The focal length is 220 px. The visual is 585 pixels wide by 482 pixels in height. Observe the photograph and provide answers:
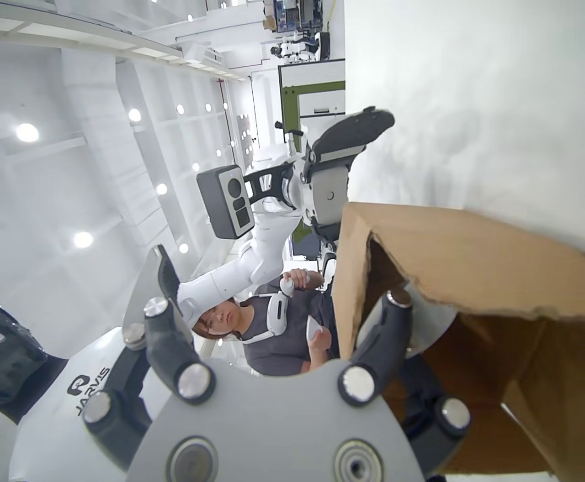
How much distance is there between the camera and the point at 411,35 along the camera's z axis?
0.18 m

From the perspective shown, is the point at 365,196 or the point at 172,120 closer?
the point at 365,196

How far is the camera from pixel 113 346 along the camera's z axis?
14.83 inches

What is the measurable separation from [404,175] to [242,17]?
6.32 m

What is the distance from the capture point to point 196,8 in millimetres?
4936

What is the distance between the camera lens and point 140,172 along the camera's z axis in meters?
4.68

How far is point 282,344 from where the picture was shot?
819mm

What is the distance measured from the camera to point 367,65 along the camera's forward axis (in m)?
0.30

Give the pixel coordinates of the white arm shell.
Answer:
(56, 420)

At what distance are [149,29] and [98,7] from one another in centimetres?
123.6

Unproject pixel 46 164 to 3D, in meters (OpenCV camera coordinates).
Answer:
(-3.643, -1.015, 3.090)

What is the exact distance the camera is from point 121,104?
14.024 ft

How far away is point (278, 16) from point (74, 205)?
5337 mm

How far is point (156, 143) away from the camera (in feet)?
15.83

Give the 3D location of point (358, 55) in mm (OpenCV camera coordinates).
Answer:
(121, -286, 338)

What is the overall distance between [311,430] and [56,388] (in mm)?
491

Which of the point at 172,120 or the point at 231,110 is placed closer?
the point at 172,120

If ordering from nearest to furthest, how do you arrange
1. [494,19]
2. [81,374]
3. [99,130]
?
[494,19]
[81,374]
[99,130]
